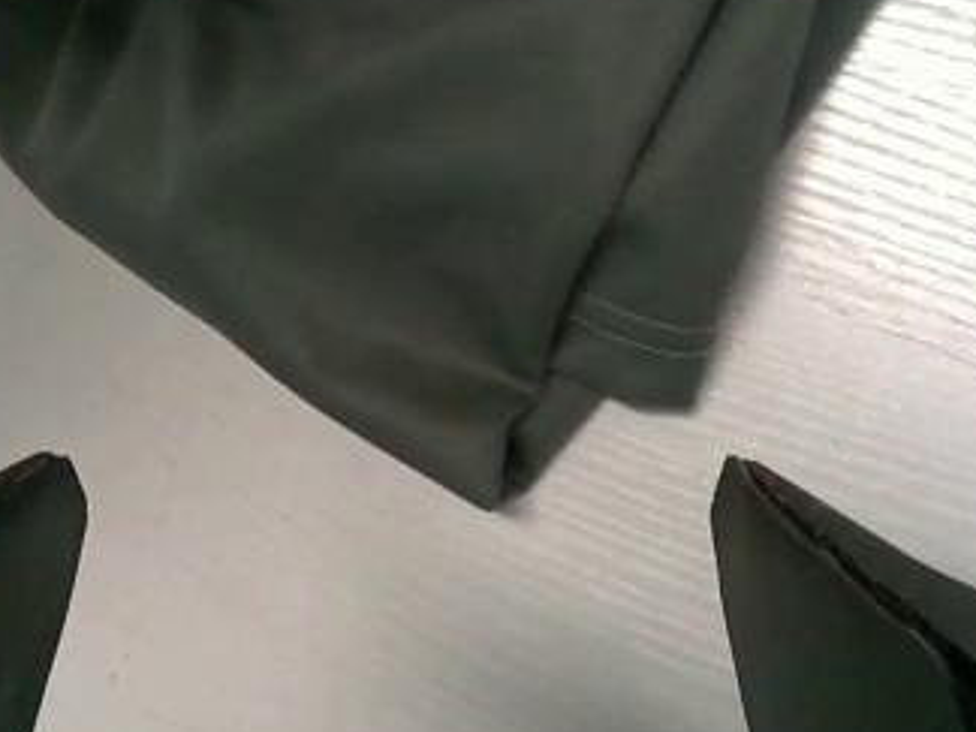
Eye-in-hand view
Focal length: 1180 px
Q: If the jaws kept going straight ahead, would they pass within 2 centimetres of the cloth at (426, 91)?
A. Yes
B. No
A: B
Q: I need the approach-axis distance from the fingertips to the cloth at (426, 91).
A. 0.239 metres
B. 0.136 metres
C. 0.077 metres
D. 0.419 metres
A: B
